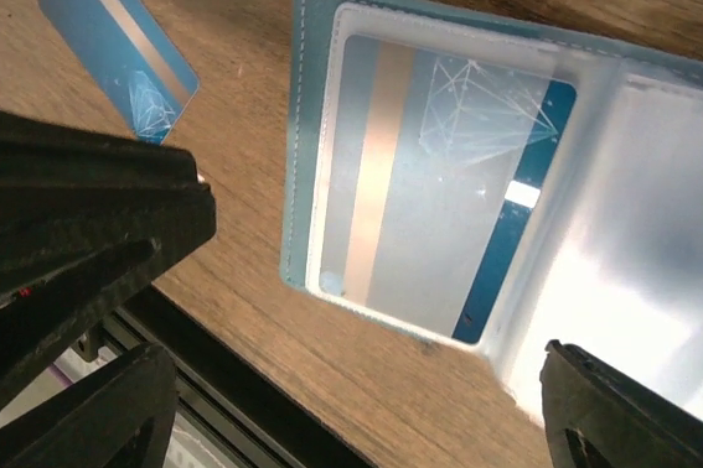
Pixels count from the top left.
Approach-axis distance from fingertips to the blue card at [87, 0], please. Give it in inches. 5.4 in forward.
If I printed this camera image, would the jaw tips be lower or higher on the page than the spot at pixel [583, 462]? The jaw tips are higher in the camera image.
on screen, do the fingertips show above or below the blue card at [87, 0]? The fingertips appear below the blue card at [87, 0] in the photo.
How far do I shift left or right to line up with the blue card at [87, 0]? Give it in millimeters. It comes to 110 mm to the left.
